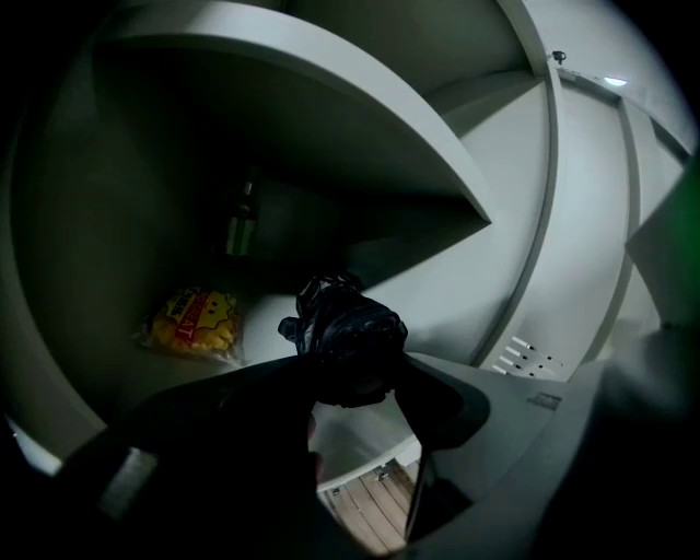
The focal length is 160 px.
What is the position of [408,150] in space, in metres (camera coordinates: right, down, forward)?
(0.040, -0.089, 0.096)

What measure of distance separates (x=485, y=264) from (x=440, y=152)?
118 mm

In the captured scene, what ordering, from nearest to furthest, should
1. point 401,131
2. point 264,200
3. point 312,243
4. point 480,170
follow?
point 401,131, point 480,170, point 264,200, point 312,243

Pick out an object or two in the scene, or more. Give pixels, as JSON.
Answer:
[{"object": "open locker", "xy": [327, 143]}, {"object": "yellow snack packet", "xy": [195, 323]}, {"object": "black folded umbrella", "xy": [343, 339]}]

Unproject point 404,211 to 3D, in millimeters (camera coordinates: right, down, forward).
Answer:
(81, -101, 237)

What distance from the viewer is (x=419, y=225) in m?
0.211

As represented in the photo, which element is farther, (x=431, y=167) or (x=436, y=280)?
(x=436, y=280)

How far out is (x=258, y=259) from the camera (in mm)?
357

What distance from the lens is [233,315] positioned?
146 mm

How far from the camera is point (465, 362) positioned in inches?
5.25

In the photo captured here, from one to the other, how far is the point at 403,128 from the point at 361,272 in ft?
0.838

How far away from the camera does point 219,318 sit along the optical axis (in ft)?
0.422

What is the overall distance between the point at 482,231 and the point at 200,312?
0.284 metres

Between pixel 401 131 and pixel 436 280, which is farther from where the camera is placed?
pixel 436 280

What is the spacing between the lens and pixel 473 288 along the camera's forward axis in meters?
0.143

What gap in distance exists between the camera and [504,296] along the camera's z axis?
0.381 feet

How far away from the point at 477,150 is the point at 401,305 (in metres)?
0.222

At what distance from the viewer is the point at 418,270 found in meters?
0.204
